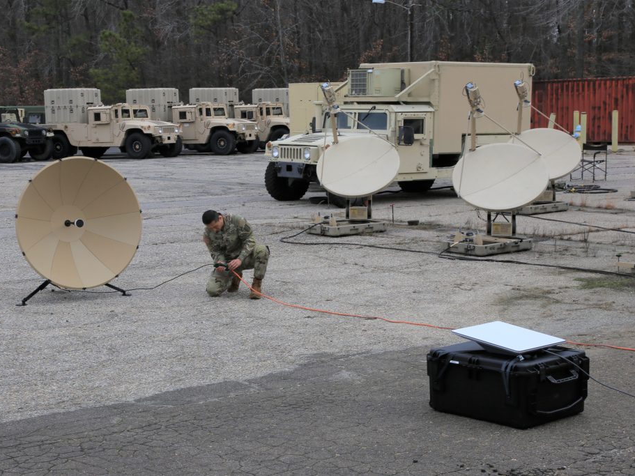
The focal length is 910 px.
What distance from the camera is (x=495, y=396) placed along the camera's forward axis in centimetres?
577

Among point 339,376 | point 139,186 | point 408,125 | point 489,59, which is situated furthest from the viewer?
point 489,59

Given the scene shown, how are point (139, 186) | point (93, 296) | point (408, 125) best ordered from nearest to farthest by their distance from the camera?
point (93, 296)
point (408, 125)
point (139, 186)

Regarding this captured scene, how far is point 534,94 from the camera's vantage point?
40.8 metres

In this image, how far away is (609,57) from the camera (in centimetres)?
4708

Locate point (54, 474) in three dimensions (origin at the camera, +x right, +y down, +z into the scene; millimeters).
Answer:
(-1484, 1335, 5098)

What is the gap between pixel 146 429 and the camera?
5.84 meters

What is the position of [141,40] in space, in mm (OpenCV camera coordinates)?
(-11368, -12767, 58634)

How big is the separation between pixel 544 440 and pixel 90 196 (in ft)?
21.0

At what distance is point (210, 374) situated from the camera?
279 inches

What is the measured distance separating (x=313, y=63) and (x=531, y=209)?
40258 millimetres

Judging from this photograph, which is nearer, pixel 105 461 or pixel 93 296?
pixel 105 461

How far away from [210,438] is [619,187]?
1800 cm

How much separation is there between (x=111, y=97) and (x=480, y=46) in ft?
71.2

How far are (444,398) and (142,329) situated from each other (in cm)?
357

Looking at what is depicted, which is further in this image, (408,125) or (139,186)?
(139,186)

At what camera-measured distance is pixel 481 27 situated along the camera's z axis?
52883mm

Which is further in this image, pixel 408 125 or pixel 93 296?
pixel 408 125

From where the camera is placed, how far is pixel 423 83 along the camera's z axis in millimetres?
18953

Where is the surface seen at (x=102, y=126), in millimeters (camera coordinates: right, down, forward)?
(-7970, -4140, 33615)

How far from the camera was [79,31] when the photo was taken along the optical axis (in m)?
62.0

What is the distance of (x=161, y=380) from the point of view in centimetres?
695

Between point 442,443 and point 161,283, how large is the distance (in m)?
5.89
